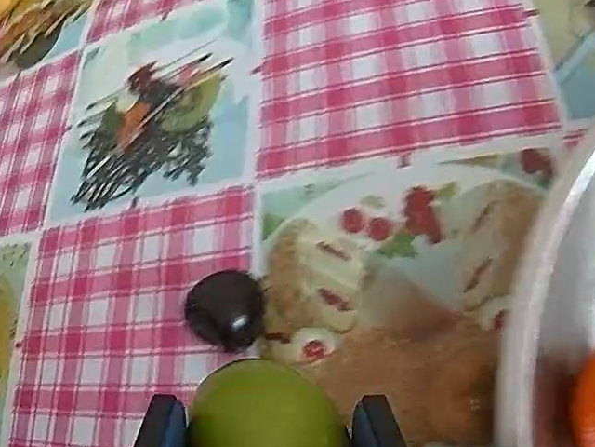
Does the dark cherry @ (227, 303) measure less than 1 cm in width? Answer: No.
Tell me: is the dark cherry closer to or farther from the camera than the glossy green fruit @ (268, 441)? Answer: farther
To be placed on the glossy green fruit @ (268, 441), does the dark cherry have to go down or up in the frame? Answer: down
